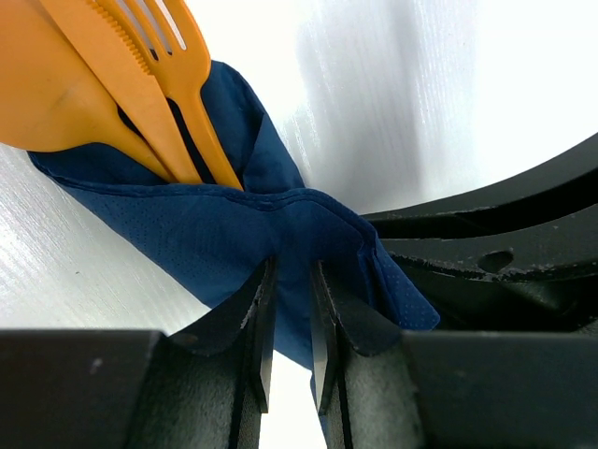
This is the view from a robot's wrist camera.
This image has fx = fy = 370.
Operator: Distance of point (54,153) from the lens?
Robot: about 109 mm
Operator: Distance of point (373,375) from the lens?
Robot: about 45 mm
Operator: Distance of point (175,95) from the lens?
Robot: about 112 mm
